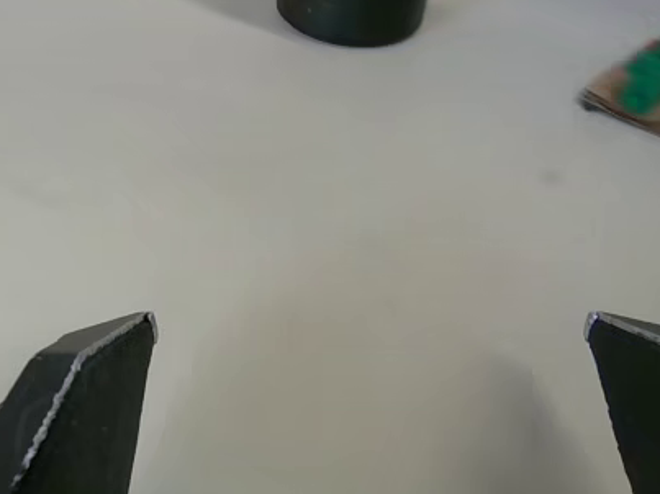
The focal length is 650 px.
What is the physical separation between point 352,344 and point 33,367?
61 millimetres

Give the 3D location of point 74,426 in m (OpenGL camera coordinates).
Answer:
(-0.028, -0.019, -0.068)

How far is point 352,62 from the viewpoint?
19.0cm

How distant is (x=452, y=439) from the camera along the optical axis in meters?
0.107

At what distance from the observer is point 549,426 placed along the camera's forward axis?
10.7cm

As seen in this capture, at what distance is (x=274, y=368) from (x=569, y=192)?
0.087m

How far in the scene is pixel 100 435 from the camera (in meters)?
0.074

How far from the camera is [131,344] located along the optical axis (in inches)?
3.45

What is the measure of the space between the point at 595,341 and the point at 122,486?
0.073m

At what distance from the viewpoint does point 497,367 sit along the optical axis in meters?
0.117

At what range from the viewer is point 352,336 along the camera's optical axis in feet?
0.400

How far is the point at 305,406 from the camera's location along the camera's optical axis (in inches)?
4.34

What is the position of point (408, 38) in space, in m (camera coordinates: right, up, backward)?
(0.024, 0.063, -0.201)

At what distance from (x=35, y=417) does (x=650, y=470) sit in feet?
0.243

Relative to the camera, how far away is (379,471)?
0.103m

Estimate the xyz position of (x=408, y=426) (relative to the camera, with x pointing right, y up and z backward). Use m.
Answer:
(0.014, -0.031, -0.109)

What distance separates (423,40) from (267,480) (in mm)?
148
